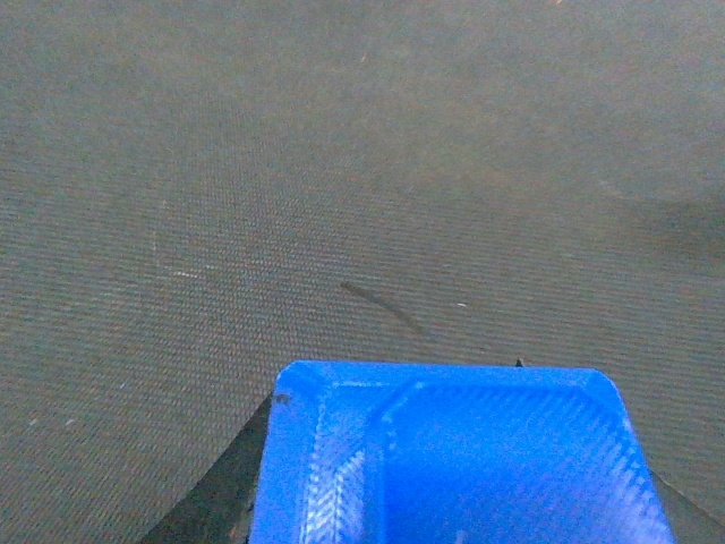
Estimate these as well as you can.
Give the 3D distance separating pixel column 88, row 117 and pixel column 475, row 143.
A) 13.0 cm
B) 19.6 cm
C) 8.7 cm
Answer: B)
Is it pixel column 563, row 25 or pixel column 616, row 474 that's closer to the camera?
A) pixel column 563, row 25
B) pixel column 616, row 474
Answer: B)
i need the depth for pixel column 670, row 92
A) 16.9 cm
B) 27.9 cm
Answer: B)
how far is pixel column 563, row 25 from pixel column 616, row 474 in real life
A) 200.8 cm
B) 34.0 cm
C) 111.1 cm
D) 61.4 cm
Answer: B)
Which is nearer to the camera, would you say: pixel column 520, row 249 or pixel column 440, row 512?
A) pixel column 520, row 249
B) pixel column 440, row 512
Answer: B)
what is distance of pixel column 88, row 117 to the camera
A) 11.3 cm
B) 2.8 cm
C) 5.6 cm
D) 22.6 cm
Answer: D)
